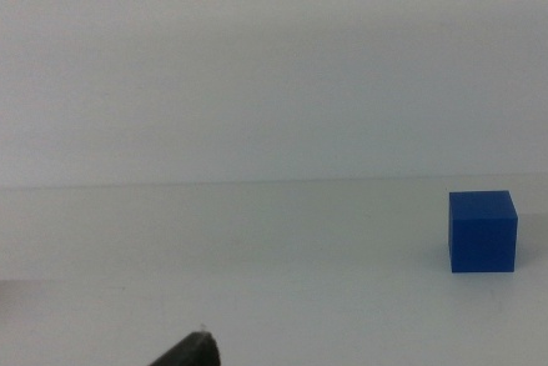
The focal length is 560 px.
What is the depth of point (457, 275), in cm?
45.8
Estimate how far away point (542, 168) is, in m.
0.619
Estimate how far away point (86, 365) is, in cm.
38.7
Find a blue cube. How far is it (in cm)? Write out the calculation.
Position in the image: (482, 214)
Opposite edges: (483, 191), (483, 271)
Size in pixels = 271 - 191 = 80 px
Physical size ≈ 6.5 cm
Distance = focal length · physical size / size in pixels = 560 · 6.5 / 80 = 45.5 cm
